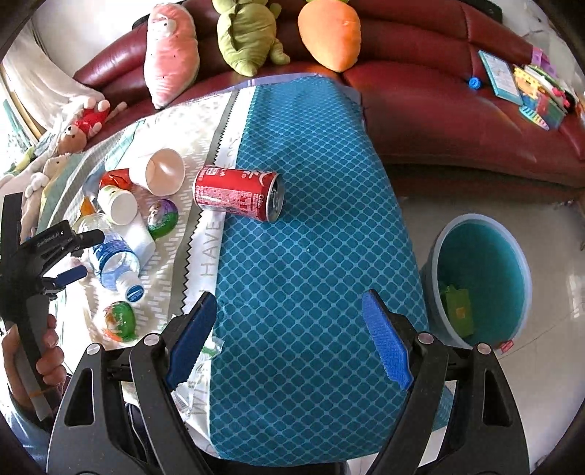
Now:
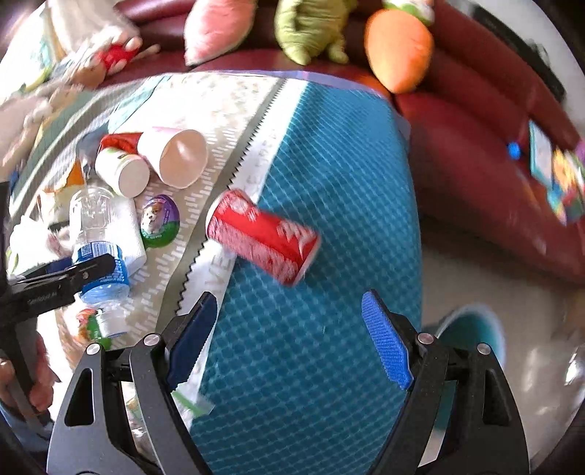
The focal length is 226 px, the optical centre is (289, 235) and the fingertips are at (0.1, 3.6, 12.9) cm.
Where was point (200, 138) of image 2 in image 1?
[174, 152]
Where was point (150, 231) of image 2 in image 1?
[155, 223]
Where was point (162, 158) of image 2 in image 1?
[151, 179]
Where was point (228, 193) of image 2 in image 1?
[203, 168]
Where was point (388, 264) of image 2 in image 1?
[353, 188]
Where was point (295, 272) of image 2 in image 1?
[263, 200]
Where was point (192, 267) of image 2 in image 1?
[192, 237]
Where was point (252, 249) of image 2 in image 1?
[228, 197]
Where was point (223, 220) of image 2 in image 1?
[203, 185]
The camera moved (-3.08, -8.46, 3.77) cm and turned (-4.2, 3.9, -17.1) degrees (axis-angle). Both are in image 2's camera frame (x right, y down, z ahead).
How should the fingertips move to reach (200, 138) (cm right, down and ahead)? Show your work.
Same point in image 1: (174, 152)
Lens distortion: too large to triangulate
Estimated depth ≈ 23.0 cm
Right of the camera ≈ -10.3 cm
Down from the camera ≈ -11.3 cm
Offset = (right, down, depth) − fingertips = (-10.3, -11.3, 23.0) − (0.1, 3.6, 12.9) = (-10.4, -14.9, 10.1) cm
Would the fingertips close on that exact spot? no
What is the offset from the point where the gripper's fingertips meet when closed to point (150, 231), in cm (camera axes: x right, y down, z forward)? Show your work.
Same point in image 1: (155, 223)
Lens distortion: too large to triangulate
Estimated depth ≈ 20.5 cm
Right of the camera ≈ -14.6 cm
Down from the camera ≈ -0.5 cm
Offset = (right, down, depth) − fingertips = (-14.6, -0.5, 20.5) − (0.1, 3.6, 12.9) = (-14.7, -4.1, 7.6) cm
Would the fingertips close on that exact spot? no
